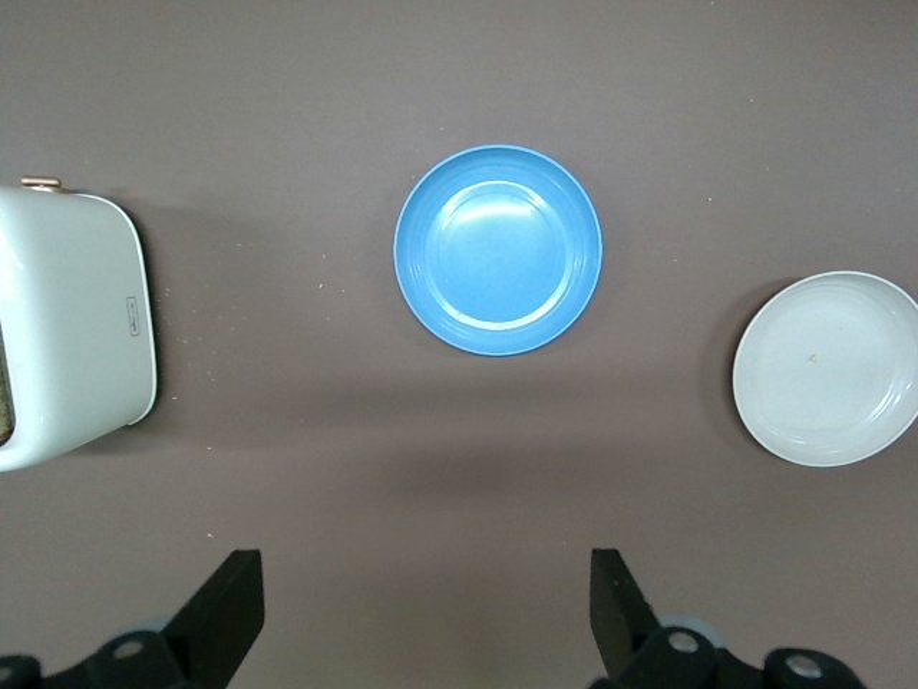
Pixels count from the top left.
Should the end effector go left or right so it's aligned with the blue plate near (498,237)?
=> Right
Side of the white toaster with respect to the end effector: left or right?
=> Left
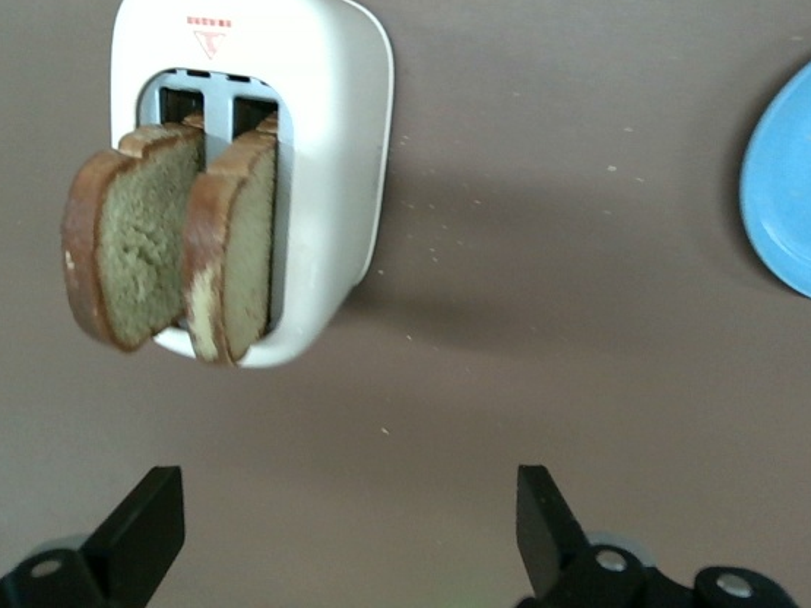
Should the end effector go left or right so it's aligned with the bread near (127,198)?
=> Left
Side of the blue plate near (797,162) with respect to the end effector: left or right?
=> Right
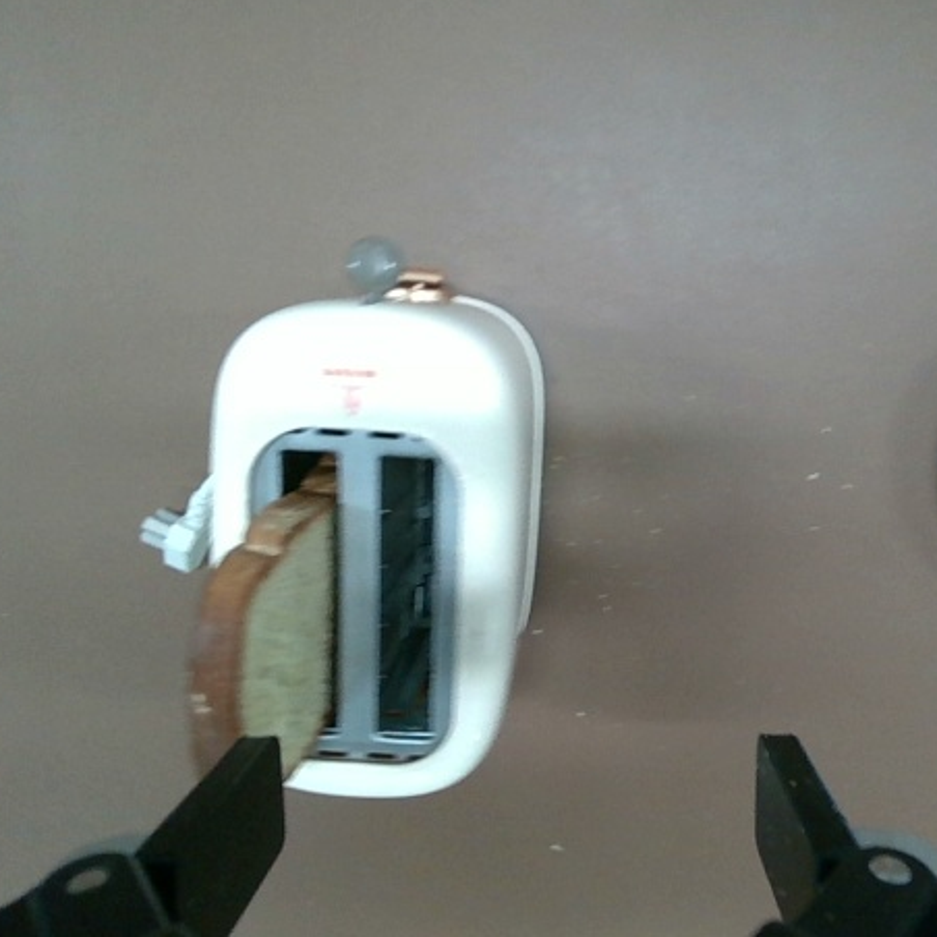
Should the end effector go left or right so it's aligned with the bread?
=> Left
